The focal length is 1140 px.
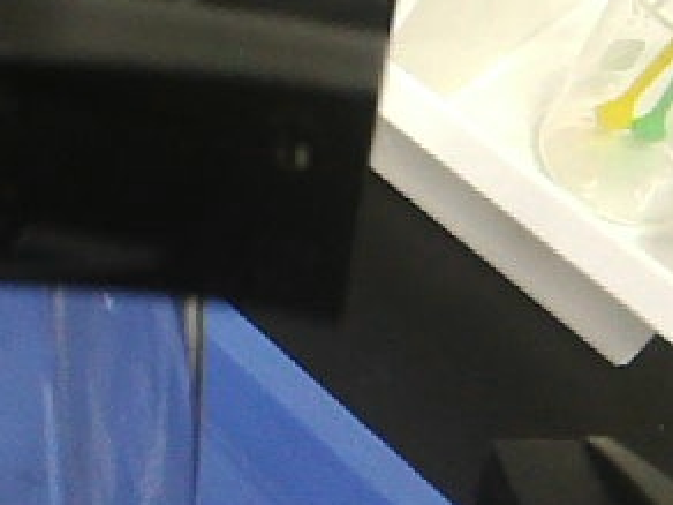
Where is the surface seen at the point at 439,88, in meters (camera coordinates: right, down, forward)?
(0.041, -0.066, 0.464)

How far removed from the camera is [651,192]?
462mm

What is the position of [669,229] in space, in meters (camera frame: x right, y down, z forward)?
(0.126, -0.009, 0.457)

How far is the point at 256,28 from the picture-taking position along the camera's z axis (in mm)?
79

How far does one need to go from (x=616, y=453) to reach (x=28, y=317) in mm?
307

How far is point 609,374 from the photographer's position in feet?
1.434

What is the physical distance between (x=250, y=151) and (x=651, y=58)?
36.9 centimetres

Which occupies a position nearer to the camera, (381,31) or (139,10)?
(139,10)

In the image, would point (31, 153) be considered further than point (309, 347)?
No

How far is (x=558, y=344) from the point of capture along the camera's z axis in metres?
0.440

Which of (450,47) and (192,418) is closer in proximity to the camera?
(192,418)

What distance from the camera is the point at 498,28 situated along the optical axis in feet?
1.543

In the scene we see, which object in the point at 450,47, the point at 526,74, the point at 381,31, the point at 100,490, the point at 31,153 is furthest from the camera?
the point at 526,74

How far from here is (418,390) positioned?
414 millimetres

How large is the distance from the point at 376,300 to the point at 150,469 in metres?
0.300

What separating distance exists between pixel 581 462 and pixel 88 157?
65 mm

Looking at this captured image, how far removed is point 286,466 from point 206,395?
1.39 inches

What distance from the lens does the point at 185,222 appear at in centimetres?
8.0

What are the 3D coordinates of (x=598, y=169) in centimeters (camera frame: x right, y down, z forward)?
(10.3, -3.3, 47.1)

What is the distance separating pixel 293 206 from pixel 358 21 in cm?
2.5

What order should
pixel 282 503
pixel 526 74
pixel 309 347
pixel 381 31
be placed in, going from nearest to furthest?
pixel 381 31
pixel 282 503
pixel 309 347
pixel 526 74

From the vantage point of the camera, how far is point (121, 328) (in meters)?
0.129

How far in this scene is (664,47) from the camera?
412 mm
